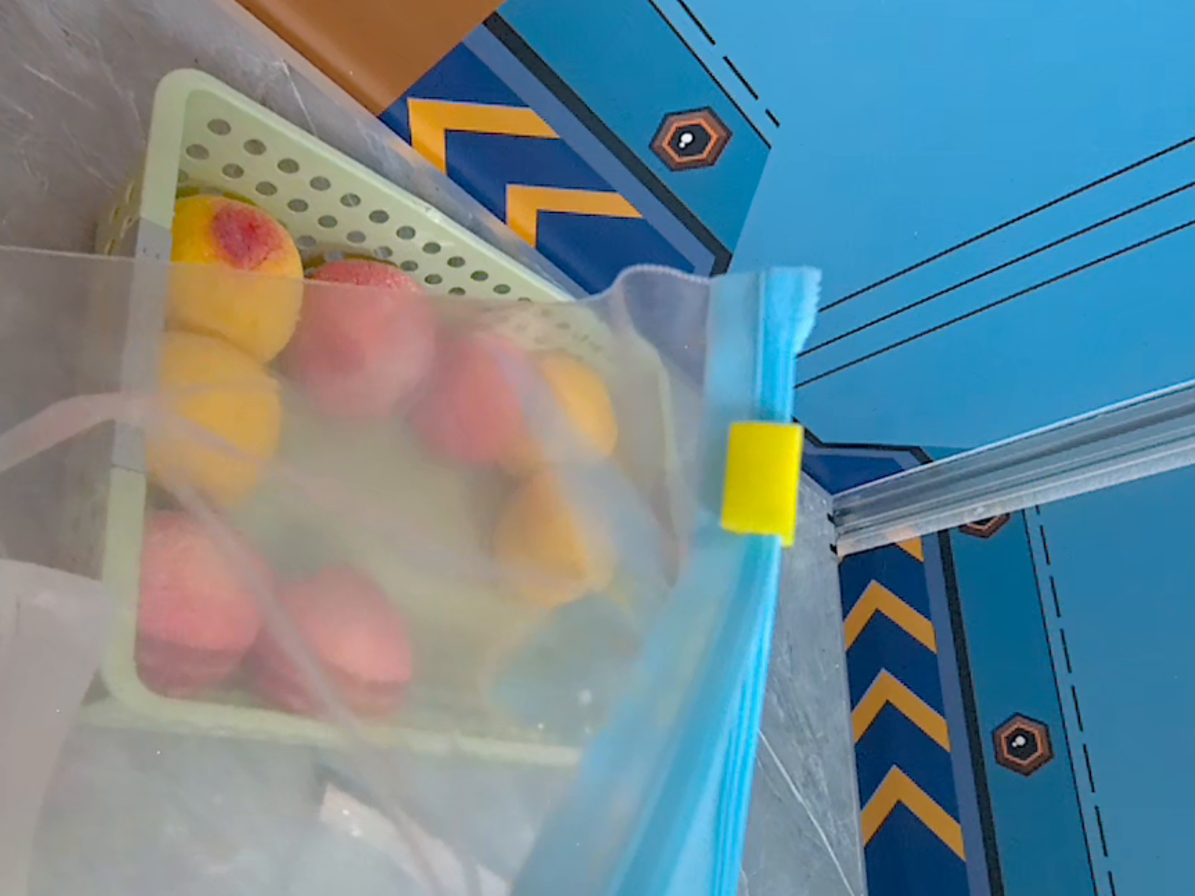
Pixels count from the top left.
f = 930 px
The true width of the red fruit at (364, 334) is fifty-six millimetres.
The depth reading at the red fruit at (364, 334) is three hundred eighty-six millimetres.
